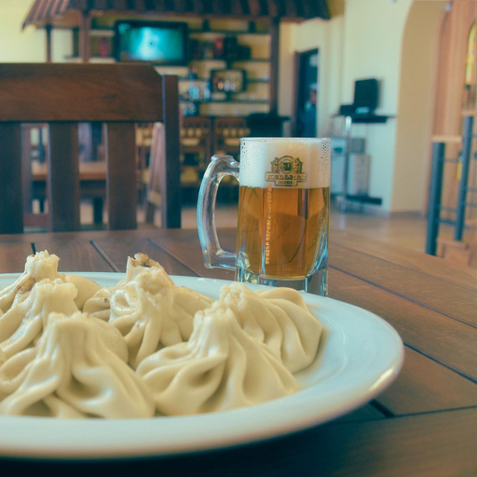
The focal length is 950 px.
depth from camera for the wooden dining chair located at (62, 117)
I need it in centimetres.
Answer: 160.3 cm, roughly.
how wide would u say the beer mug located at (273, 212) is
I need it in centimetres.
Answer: I'd put it at 14.7 cm.
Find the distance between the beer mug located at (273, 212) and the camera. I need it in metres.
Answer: Its depth is about 1.050 m.
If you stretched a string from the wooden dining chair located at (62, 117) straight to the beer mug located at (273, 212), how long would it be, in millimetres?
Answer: roughly 639 mm
